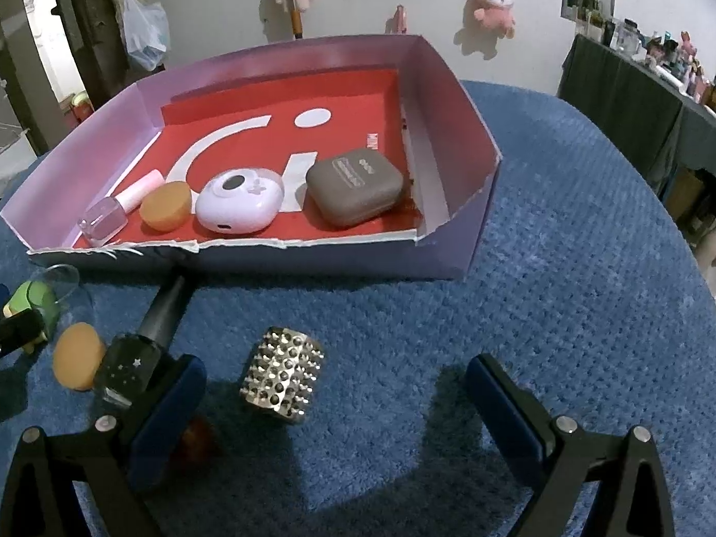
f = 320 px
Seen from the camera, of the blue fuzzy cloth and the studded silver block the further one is the blue fuzzy cloth.
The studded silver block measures 25 mm across.
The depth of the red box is 161 mm.
